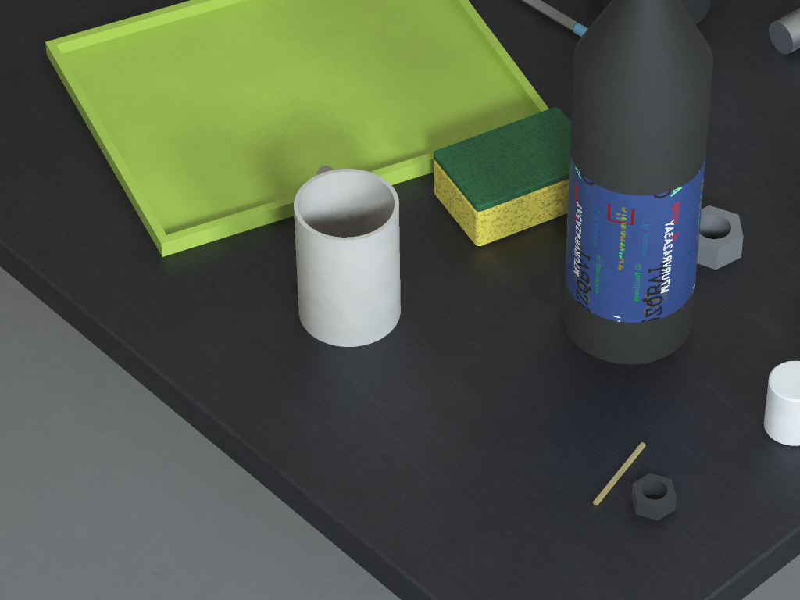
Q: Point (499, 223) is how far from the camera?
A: 2.10 m
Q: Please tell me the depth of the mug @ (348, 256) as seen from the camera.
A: 1.98 m
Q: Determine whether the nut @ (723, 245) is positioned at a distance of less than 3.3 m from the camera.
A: yes
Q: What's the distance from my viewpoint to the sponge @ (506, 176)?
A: 2.10 m
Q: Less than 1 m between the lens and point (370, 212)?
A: no
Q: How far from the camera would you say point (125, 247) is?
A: 2.11 m
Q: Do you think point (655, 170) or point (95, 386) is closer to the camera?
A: point (655, 170)
